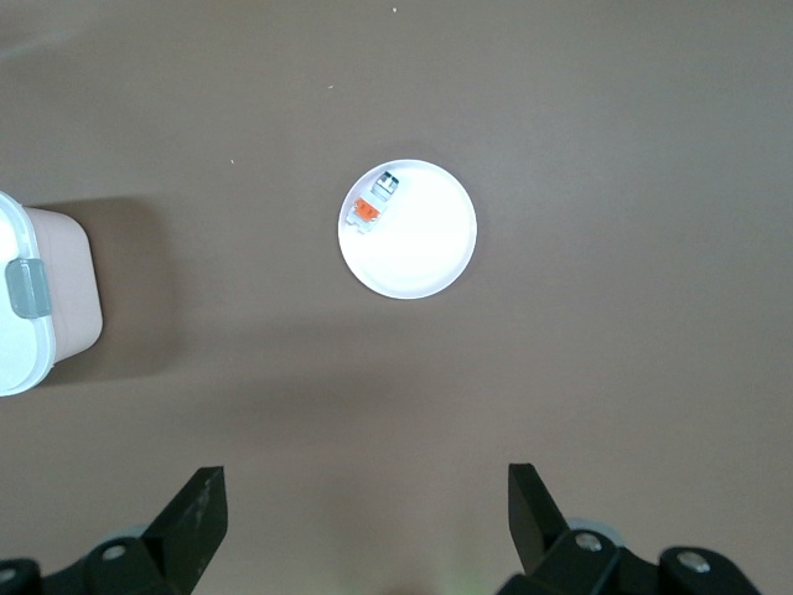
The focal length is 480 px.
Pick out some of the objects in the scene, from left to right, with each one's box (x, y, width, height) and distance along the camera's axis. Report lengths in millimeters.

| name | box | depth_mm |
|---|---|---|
| white plastic container | [0, 192, 103, 205] | 541 |
| white round plate | [338, 160, 139, 139] | 653 |
| orange and clear connector | [346, 171, 53, 62] | 627 |

